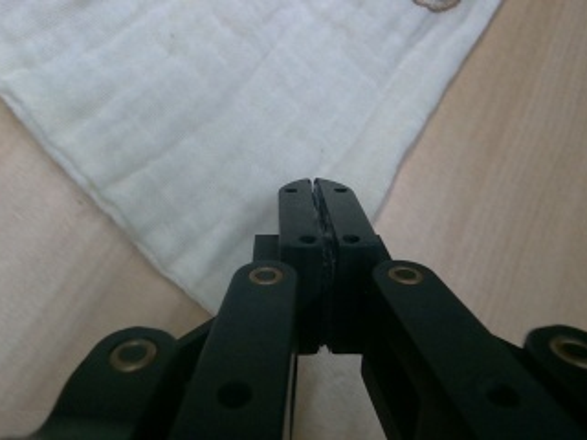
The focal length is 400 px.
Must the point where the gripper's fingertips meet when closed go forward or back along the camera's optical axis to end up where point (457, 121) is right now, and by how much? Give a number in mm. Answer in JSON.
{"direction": "forward", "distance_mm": 21}

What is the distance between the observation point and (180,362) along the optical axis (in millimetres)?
62

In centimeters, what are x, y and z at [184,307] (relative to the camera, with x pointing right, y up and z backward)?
(-2.7, -2.2, -10.0)

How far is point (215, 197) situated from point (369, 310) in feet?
0.174

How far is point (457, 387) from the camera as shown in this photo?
0.166ft

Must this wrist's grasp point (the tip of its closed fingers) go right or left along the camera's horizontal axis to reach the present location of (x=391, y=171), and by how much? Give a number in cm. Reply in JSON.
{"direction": "right", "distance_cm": 2.3}

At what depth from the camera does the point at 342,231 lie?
8.2cm

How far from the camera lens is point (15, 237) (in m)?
0.095

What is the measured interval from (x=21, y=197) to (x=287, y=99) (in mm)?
77

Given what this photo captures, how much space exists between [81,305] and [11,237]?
0.024m

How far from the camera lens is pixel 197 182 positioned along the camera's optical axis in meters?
0.109

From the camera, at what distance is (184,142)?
0.111 m

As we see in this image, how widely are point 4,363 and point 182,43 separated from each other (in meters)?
0.097

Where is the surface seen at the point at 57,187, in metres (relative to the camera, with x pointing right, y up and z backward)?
(-0.061, 0.008, -0.101)

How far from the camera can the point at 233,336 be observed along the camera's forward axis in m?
0.059

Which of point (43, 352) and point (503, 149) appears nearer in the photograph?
point (43, 352)

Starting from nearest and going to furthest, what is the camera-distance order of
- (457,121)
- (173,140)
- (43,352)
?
(43,352), (173,140), (457,121)

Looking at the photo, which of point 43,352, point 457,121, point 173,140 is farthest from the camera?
point 457,121

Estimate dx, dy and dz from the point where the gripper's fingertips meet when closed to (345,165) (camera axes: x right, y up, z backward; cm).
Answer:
(0.8, 1.8, -0.8)

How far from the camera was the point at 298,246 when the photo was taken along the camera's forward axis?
0.257 ft

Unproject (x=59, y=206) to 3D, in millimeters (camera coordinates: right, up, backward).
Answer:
(-60, 4, -100)

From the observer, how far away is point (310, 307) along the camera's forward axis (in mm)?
81

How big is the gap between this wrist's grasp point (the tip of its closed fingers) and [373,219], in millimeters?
17

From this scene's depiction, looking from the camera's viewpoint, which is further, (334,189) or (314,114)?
(314,114)

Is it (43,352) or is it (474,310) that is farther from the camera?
(474,310)

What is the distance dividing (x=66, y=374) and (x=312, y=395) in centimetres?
5.9

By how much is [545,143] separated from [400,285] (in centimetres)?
10.2
